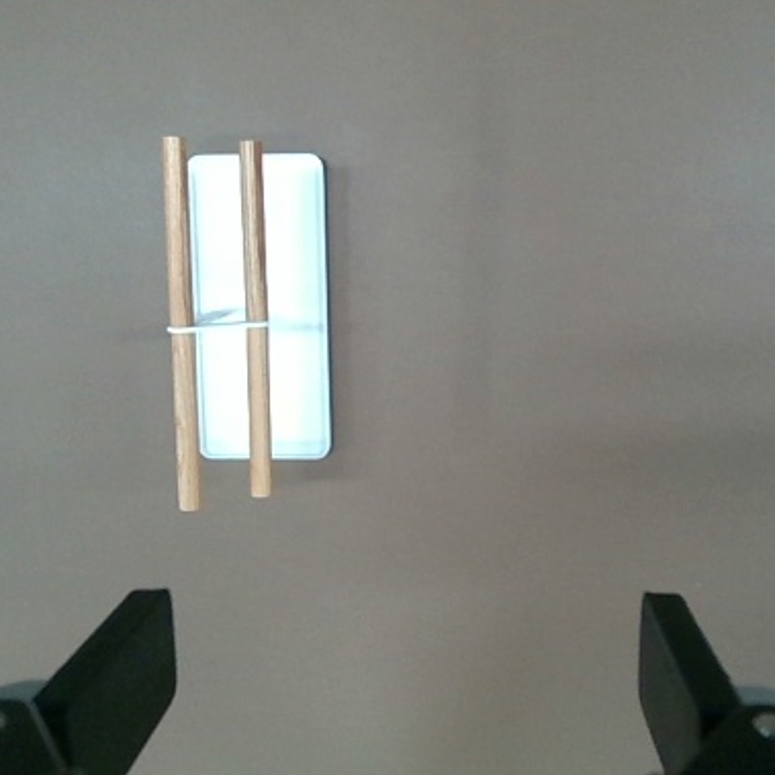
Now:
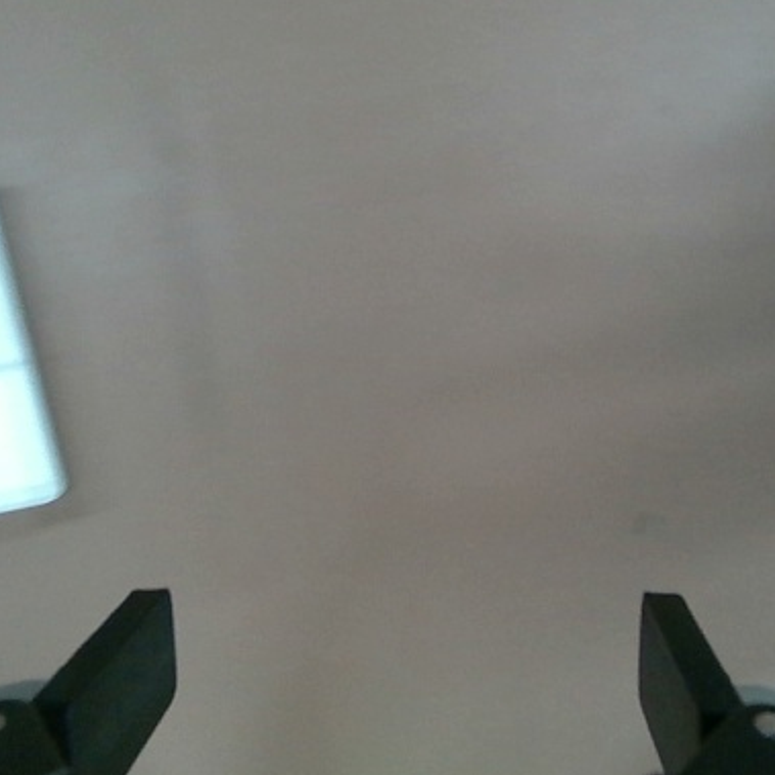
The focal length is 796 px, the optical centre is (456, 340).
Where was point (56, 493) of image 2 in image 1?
[322, 452]
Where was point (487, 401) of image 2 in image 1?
[742, 444]
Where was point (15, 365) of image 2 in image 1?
[315, 327]
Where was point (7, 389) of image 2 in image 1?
[306, 348]
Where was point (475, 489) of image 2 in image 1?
[713, 529]
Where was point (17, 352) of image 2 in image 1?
[319, 316]
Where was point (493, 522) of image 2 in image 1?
[725, 566]
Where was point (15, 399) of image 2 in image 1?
[310, 358]
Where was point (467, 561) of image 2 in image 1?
[691, 599]
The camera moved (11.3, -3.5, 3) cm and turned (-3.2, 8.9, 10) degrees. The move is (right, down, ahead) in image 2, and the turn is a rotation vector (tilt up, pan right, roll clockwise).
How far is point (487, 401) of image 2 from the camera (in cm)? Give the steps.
Match in image 1: (742, 444)
Lens distortion: small
Corrected for the turn = (742, 444) rotated by (3.2, -8.9, -10) degrees = (618, 357)
Shift in x = 618 - 487 = 131 px
Pixels from centre = 618 - 456 = 162 px
Depth = (focal length * move right - pixels from centre * move ahead) / shift = (796 * 11.3 - 162 * 3) / 131 = (8994.8 - 486) / 131 = 8508.8 / 131 = 65.0 cm
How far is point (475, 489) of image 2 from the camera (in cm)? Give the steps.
Match in image 1: (713, 529)
Lens distortion: small
Corrected for the turn = (713, 529) rotated by (3.2, -8.9, -10) degrees = (604, 442)
Shift in x = 604 - 475 = 129 px
Pixels from centre = 604 - 456 = 148 px
Depth = (focal length * move right - pixels from centre * move ahead) / shift = (796 * 11.3 - 148 * 3) / 129 = (8994.8 - 444) / 129 = 8550.8 / 129 = 66.3 cm
